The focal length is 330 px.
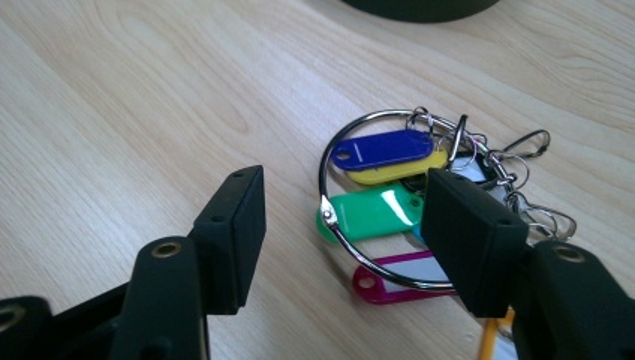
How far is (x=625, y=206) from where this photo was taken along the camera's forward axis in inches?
6.12

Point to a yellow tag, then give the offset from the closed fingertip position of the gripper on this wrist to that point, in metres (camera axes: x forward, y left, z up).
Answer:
[390,176], offset (0.030, -0.023, 0.008)

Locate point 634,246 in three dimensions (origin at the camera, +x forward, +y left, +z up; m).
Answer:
(0.150, -0.147, -0.031)

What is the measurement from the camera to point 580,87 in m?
0.176

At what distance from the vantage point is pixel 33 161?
15.2 centimetres

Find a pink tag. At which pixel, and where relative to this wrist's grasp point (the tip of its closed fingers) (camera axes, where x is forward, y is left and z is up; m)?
(372, 291), offset (0.016, -0.013, -0.038)

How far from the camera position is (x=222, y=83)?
16.8 cm

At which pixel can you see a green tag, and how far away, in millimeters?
(370, 210), 142 millimeters

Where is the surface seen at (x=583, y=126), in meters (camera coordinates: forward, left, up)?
(0.168, -0.139, 0.028)

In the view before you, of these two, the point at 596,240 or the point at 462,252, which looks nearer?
the point at 462,252

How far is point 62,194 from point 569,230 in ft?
0.762

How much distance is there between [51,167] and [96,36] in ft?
0.246

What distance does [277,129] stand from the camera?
16.1cm

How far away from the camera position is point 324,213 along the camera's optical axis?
0.132m

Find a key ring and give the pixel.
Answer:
[405,210]

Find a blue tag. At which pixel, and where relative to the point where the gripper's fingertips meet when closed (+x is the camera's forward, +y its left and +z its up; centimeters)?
(382, 147), offset (3.7, -2.1, 2.1)

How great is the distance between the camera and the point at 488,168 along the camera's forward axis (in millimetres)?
147

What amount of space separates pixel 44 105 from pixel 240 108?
97 millimetres

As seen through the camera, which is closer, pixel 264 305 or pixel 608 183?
pixel 264 305

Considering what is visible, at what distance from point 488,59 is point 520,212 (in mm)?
91

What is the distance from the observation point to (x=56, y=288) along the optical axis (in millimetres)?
135

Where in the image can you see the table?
(113, 98)

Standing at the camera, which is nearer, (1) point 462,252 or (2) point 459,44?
(1) point 462,252
